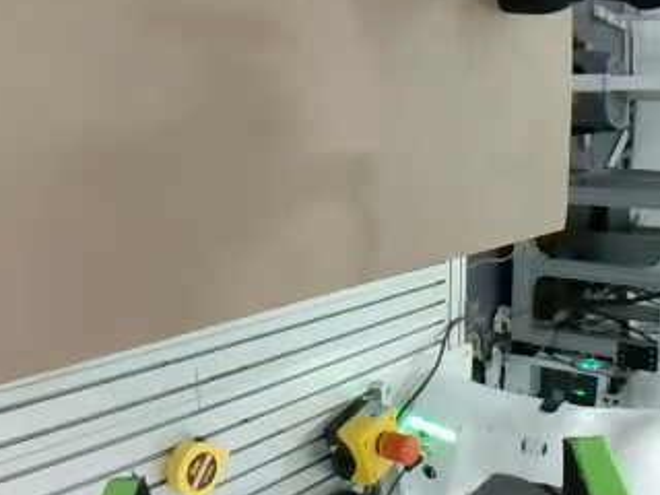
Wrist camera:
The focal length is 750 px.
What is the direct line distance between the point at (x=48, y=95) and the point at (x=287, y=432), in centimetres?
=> roughly 53.6 centimetres
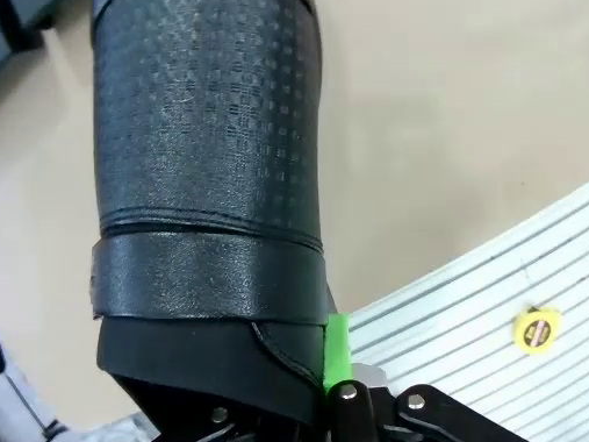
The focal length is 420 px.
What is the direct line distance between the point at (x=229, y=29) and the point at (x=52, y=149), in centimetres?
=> roughly 35.3 centimetres
